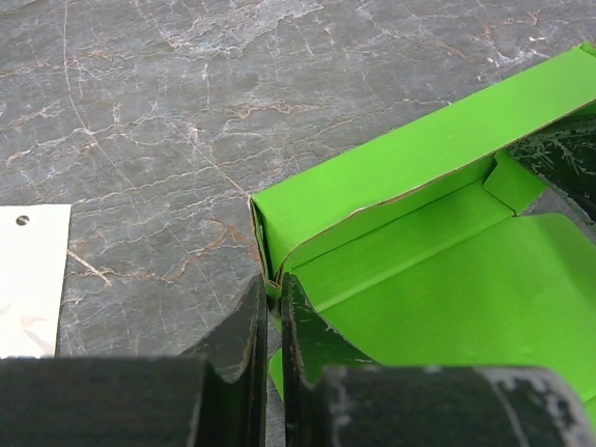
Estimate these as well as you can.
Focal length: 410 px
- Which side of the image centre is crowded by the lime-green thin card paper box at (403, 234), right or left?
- right
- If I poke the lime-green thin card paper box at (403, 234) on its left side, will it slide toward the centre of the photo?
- no
